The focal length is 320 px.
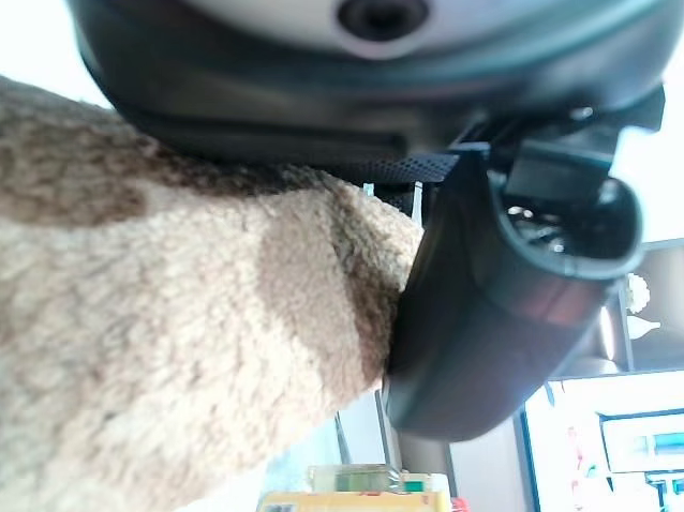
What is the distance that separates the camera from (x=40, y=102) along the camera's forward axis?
2.13 inches

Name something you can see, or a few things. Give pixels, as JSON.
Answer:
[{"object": "cloth", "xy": [160, 352]}]

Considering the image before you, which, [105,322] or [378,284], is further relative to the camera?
[378,284]

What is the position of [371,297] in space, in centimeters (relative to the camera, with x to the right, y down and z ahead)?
(0.7, 1.0, 7.5)

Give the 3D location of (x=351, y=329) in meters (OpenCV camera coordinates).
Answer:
(0.002, 0.016, 0.070)

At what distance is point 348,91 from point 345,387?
5.6 cm

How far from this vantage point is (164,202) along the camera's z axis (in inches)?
2.30

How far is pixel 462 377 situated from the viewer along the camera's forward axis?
0.197 ft

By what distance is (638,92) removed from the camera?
46mm

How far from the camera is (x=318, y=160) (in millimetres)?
63

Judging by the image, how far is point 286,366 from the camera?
0.06m

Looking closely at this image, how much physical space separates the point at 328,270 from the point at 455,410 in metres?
0.04

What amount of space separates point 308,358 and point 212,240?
29 millimetres

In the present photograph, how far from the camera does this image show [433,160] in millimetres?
68

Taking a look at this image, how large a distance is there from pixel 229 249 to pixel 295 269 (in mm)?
13

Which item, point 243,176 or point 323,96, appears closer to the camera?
point 323,96

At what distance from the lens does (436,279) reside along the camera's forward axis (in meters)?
0.06
